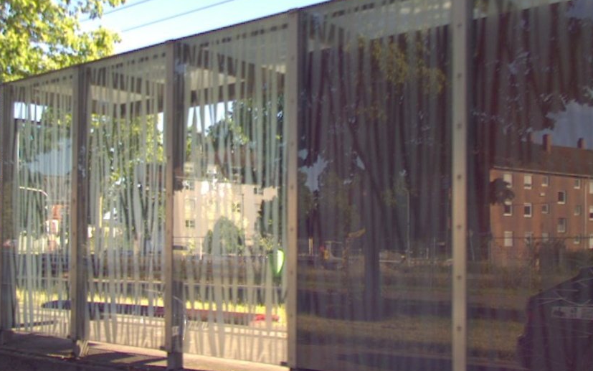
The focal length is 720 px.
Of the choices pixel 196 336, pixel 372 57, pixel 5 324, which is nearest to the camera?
pixel 372 57

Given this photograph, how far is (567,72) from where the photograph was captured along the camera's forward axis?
4.52 m

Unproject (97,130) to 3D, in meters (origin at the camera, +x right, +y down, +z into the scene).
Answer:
(-1.83, -0.49, 6.39)

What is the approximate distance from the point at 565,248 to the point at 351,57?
6.11ft

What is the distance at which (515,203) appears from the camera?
4.58 meters

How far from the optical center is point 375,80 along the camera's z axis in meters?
5.09

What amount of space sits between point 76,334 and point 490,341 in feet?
15.3

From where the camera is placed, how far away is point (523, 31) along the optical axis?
4.70m

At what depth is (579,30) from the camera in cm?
449

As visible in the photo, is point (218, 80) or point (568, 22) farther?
point (218, 80)

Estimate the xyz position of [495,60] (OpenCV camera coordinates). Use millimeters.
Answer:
(1187, -734, 4724)

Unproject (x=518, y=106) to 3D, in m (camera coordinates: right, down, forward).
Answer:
(1.30, -0.45, 4.65)

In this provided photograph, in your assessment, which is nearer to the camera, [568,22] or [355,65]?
[568,22]

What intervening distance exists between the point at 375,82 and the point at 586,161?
1.40 m

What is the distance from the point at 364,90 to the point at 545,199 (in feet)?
4.53

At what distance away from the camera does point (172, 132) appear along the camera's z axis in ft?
19.2

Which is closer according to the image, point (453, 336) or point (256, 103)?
point (453, 336)

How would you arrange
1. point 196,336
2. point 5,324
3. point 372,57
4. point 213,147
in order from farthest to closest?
point 196,336
point 5,324
point 213,147
point 372,57

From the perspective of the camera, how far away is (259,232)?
5392 millimetres

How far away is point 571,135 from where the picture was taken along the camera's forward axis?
14.6ft

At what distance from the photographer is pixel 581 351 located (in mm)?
4355

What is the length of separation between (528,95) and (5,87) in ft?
21.0

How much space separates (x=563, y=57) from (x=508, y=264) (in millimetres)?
1214
